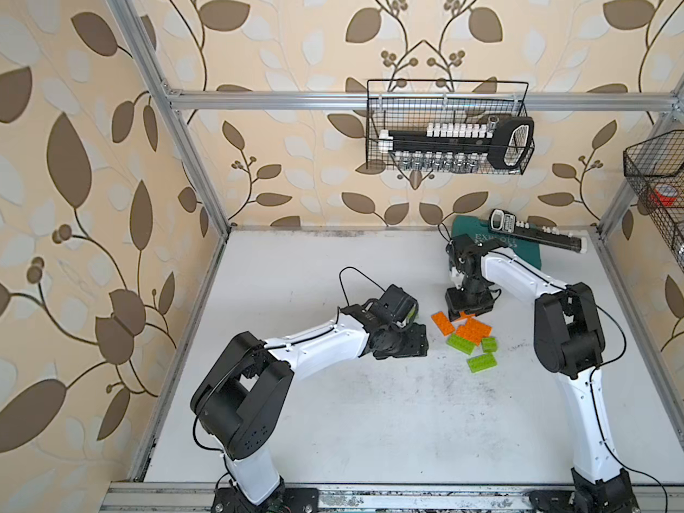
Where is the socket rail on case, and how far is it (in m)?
(500, 220), 1.160 m
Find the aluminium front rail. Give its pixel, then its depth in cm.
(472, 512), 76.6 cm
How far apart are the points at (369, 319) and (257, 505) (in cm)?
33.9
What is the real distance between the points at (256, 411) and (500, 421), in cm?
58.0
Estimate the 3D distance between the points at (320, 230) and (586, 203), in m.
0.808
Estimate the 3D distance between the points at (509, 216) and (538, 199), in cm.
10.6
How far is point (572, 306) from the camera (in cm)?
66.2
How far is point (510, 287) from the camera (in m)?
0.710
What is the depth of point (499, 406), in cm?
89.1
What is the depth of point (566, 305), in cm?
65.8
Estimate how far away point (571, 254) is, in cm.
110.5
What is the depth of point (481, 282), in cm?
85.8
